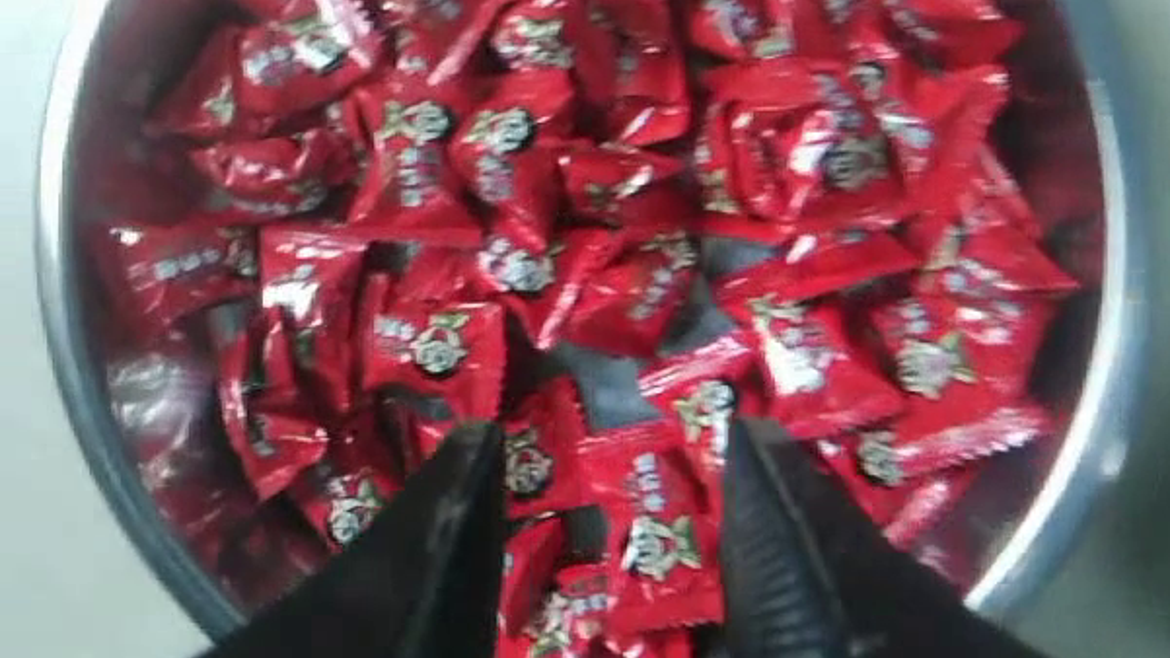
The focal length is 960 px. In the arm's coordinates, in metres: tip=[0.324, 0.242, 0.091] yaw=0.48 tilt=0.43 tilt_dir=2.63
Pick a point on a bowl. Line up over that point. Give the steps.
Bowl: at (141, 398)
Spot straight below the gripper: (712, 379)
Gap right in the picture ~ -0.129 m
Gap up in the picture ~ -0.009 m
Picture right, in the arm's axes = (cos(yaw), sin(yaw)) = (cos(0.48), sin(0.48)) = (0.887, 0.462)
Picture up, in the arm's axes = (-sin(yaw), cos(yaw)) = (-0.462, 0.887)
Move = gap right * picture right + gap up * picture up = -0.129 * (0.887, 0.462) + (-0.009) * (-0.462, 0.887) = (-0.110, -0.068) m
Goal = tip + move = (0.324, 0.242) + (-0.110, -0.068) = (0.214, 0.174) m
Distance to move = sqrt((-0.110)**2 + (-0.068)**2) = 0.129 m
Already lined up (within 0.02 m)? 0.129 >= 0.02, so no
